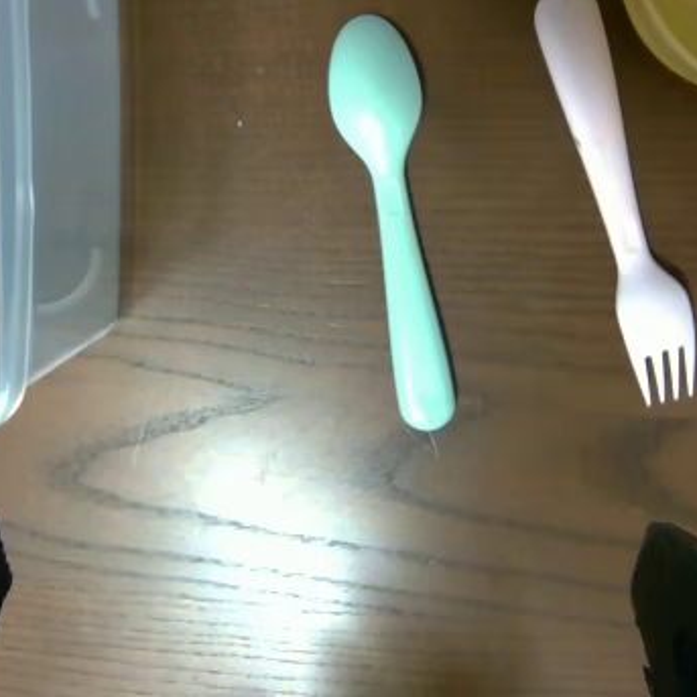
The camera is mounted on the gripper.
[request] If the pale fork at (655, 311) were turned to face the spoon at (376, 94), would it be facing to the right or left in the photo? Return JSON.
[reply] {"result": "left"}
[request] Reading this photo right to left, which comes first, the pale fork at (655, 311) or the spoon at (376, 94)? Return JSON.
[reply] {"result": "the pale fork"}
